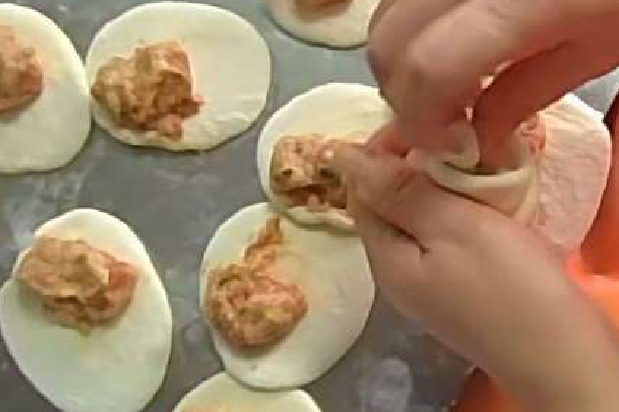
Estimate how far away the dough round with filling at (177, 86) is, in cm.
45.0
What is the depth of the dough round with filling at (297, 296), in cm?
42.8
